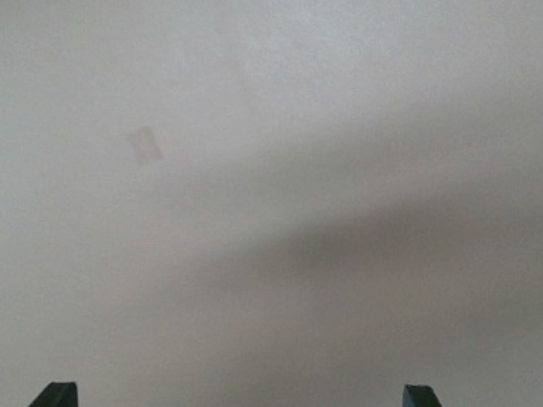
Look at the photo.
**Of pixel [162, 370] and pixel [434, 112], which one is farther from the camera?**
pixel [162, 370]

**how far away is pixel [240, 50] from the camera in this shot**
roughly 17 inches

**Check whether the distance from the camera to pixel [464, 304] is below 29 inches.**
yep

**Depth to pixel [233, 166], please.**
roughly 18 inches

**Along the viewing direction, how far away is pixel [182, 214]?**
roughly 18 inches

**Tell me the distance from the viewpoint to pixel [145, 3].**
roughly 17 inches

